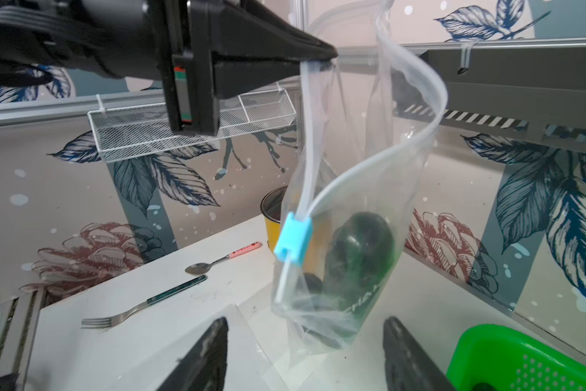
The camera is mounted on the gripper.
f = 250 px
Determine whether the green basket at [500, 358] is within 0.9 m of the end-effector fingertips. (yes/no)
yes
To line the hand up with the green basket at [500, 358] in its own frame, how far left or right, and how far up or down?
right: 0.261 m, then down: 0.257 m
